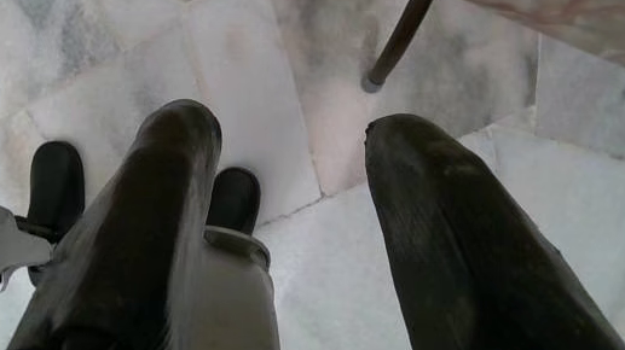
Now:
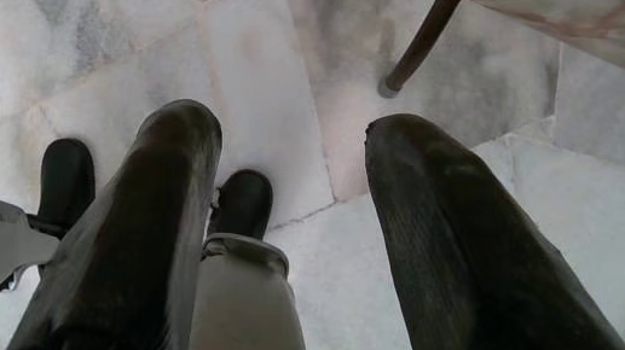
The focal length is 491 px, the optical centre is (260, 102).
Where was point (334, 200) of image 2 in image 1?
[321, 196]
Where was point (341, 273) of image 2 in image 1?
[330, 267]
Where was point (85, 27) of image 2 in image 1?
[70, 30]
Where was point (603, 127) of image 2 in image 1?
[583, 116]
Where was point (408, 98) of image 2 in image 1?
[390, 92]
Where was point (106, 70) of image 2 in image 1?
[93, 72]
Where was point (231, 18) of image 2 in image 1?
[215, 18]
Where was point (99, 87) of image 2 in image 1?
[86, 89]
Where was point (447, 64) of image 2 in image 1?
[429, 58]
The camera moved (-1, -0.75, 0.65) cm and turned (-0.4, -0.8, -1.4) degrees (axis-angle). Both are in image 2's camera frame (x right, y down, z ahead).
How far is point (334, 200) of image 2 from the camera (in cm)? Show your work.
Same point in image 1: (321, 196)
Lens distortion: small
With the camera's turn undone = (321, 196) rotated by (0.4, 0.8, 1.4) degrees = (326, 194)
Disparity in x = 326 − 334 = -8 px, too small to triangulate
Depth ≈ 65.3 cm
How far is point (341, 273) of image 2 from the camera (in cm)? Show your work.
Same point in image 1: (330, 267)
Lens distortion: small
With the camera's turn undone = (330, 267) rotated by (0.4, 0.8, 1.4) degrees = (333, 265)
Disparity in x = 333 − 341 = -8 px, too small to triangulate
Depth ≈ 65.2 cm
